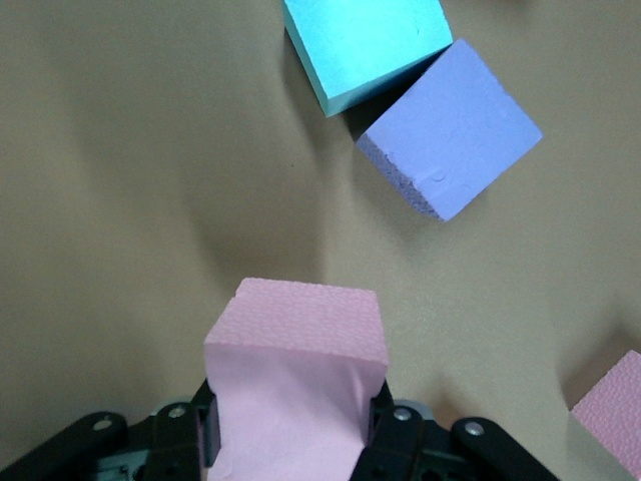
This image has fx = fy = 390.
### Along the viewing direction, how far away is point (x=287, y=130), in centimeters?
23.4

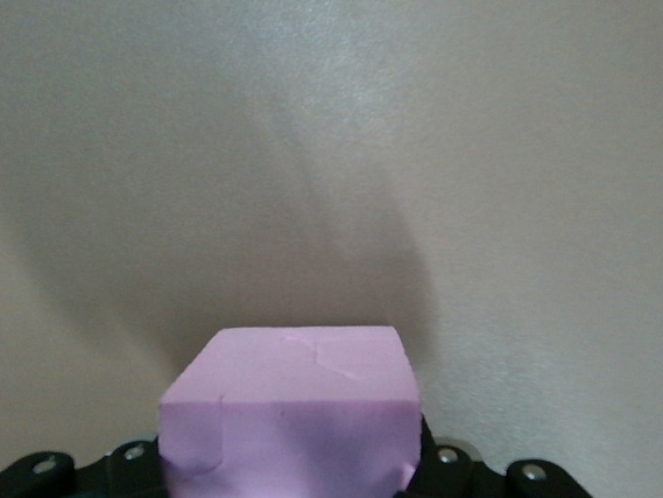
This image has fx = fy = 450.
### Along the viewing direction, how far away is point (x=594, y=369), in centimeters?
16.6

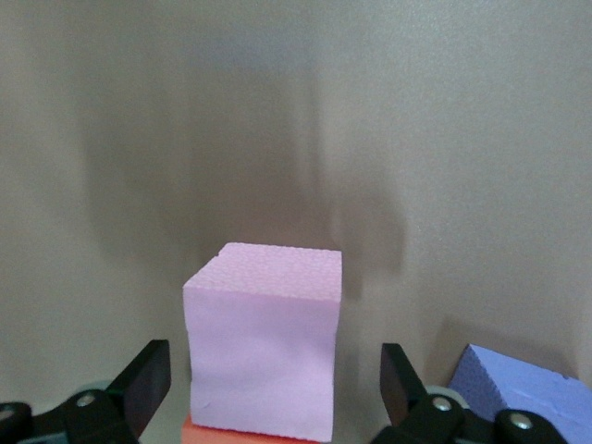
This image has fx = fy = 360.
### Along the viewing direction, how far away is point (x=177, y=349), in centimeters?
20.7

